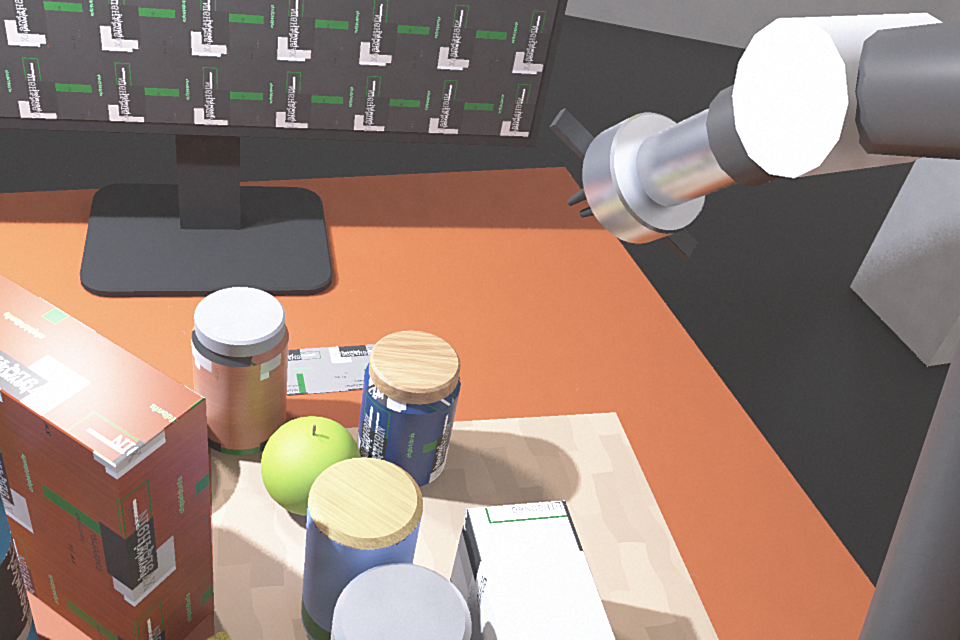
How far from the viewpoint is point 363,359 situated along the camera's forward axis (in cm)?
80.2

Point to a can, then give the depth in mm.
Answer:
(355, 532), 518 mm

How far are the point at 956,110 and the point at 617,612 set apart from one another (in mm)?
411

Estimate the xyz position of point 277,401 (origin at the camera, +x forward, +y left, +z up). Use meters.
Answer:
(0.683, 0.148, -0.059)

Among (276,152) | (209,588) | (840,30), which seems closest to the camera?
(840,30)

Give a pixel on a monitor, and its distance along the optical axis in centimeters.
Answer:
[262, 92], 80.2 centimeters

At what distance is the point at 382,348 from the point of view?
66.0 cm

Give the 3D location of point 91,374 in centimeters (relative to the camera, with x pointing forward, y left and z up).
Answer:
(48.0, 19.9, -2.8)

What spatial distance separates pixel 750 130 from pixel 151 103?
0.525m

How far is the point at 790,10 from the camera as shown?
3.347 m

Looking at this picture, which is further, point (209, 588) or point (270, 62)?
point (270, 62)

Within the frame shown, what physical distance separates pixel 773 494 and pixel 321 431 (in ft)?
1.216

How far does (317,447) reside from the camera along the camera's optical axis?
0.637m

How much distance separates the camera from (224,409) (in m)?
0.664

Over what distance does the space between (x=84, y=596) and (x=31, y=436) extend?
12.6 centimetres

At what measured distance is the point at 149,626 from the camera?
0.537 m

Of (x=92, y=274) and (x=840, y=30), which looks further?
(x=92, y=274)

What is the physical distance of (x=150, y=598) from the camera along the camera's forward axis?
523 mm

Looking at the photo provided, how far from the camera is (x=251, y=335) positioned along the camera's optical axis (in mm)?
634
